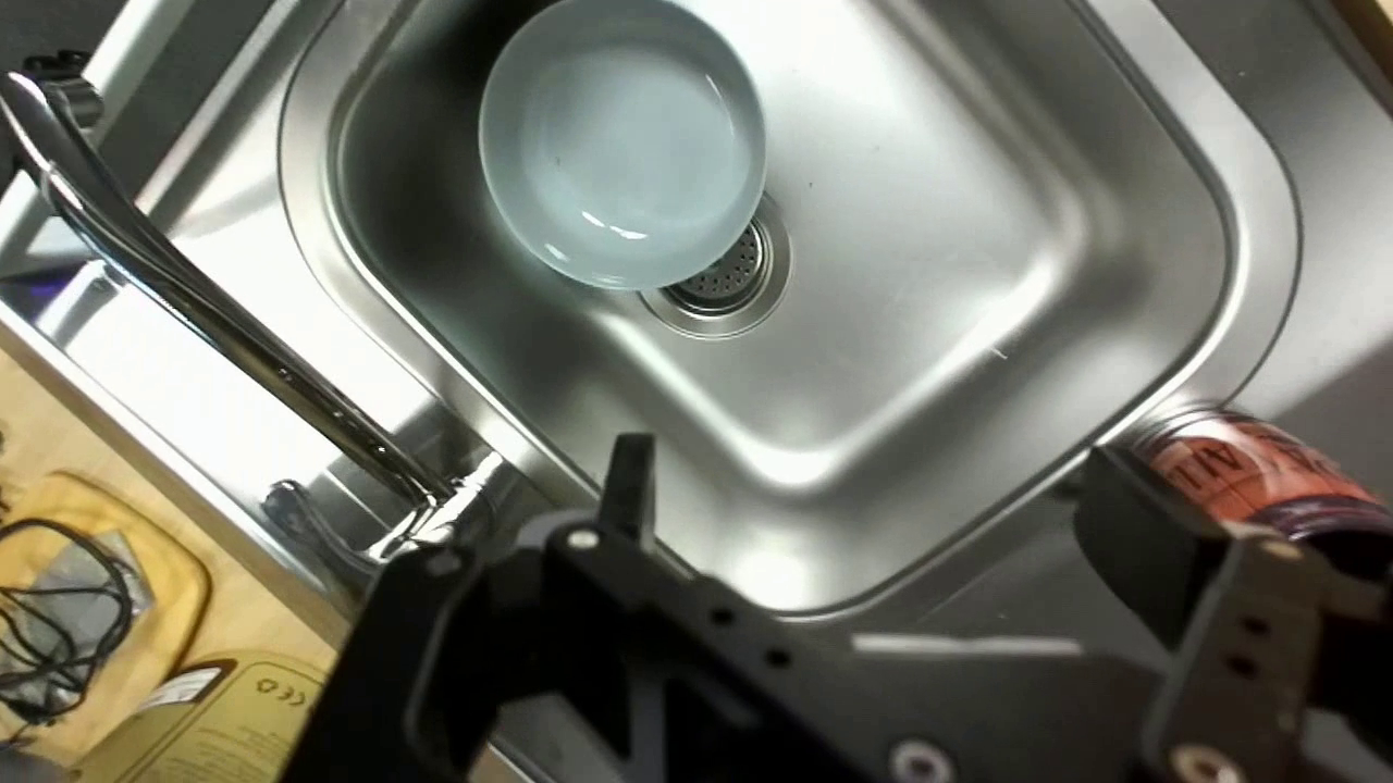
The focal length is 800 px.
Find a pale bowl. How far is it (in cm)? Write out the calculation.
Position in the image: (625, 147)
Endpoints: (479, 145), (765, 145)
Span in pixels = 765 − 479 = 286 px
Actual span ≈ 17.6 cm
Distance = focal length × actual span ÷ span in pixels = 800 × 17.6 ÷ 286 = 49.2 cm
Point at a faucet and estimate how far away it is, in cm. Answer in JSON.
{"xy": [229, 306], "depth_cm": 34.4}
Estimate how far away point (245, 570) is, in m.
0.516
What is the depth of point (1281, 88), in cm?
36.5
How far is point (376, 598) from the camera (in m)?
0.102
